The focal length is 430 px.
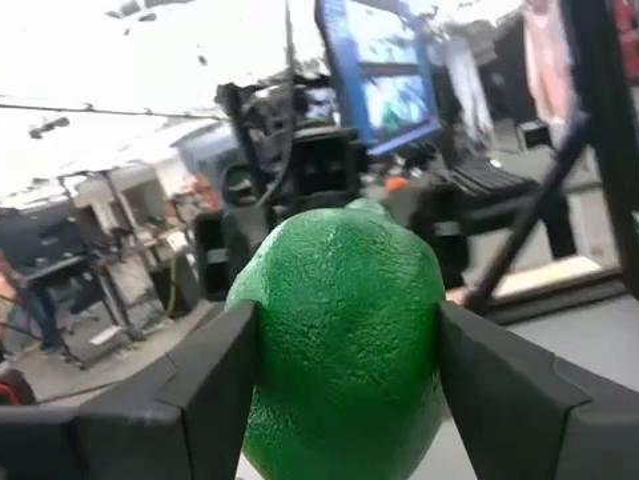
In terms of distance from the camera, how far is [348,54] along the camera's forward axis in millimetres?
893

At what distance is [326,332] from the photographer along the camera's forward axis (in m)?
0.100

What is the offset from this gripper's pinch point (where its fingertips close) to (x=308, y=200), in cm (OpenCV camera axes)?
(-1.5, -4.9, 20.6)

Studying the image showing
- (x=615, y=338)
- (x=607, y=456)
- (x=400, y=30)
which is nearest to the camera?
(x=607, y=456)

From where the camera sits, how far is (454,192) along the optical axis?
0.288m

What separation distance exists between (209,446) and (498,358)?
5.1 centimetres

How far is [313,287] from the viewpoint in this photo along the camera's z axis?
0.104 meters

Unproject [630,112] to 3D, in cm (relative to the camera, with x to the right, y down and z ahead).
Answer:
(34.5, -14.1, 48.5)

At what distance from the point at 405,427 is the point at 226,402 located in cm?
4.5

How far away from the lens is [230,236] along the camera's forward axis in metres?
0.283

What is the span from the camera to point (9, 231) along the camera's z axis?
338.9 cm

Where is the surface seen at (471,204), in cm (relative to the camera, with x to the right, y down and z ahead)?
(32.7, -7.6, 93.5)

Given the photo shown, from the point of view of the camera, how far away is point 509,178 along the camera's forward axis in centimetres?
97.8

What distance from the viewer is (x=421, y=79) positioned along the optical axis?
1288 millimetres

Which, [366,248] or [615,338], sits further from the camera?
[615,338]

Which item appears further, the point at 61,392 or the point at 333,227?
the point at 61,392

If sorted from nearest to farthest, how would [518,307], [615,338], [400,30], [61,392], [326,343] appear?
1. [326,343]
2. [615,338]
3. [518,307]
4. [400,30]
5. [61,392]

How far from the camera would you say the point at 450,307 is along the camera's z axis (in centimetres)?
10.2

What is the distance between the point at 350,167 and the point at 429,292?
212mm

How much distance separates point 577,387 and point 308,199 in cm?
26.1

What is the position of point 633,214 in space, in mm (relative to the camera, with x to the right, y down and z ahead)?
(364, -30, 507)

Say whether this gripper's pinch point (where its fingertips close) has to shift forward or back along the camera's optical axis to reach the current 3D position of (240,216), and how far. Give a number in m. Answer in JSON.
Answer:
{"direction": "forward", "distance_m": 0.174}

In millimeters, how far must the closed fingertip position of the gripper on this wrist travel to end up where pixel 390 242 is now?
22

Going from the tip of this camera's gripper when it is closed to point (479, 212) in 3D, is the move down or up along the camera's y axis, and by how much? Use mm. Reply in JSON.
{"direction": "up", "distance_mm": 77}

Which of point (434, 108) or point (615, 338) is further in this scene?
point (434, 108)

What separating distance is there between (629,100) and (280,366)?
1.805 ft

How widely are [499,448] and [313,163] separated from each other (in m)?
0.254
